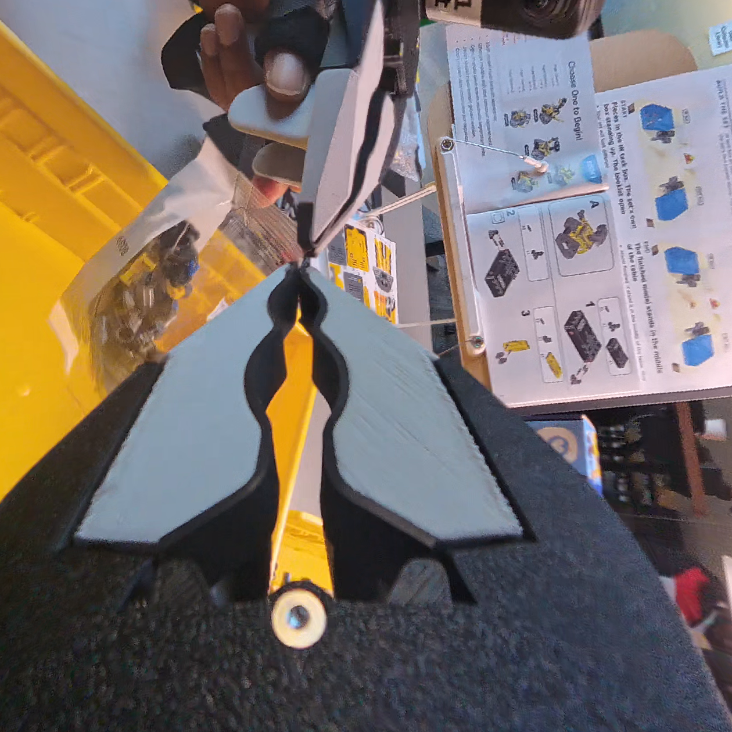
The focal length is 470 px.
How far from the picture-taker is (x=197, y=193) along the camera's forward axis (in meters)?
0.169

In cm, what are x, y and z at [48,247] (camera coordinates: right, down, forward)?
(-20.2, -7.5, 26.4)

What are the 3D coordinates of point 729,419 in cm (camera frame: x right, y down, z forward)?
(226.1, 30.3, 339.8)

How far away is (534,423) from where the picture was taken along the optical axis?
581 mm

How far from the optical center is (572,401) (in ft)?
1.547

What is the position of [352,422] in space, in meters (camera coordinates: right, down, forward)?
(-0.003, 0.009, 0.084)

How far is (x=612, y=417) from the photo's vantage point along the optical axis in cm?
177.3

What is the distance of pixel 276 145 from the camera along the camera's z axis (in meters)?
0.206

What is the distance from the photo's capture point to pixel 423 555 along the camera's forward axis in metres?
0.068

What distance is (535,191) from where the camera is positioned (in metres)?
0.452

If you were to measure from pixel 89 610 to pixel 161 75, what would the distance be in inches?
16.64

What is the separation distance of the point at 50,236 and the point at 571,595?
12.61 inches

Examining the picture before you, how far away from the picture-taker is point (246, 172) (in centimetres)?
20.7

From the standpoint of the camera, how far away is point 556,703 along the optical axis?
52 mm

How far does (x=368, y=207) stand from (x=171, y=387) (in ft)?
1.915

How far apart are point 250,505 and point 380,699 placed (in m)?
0.030
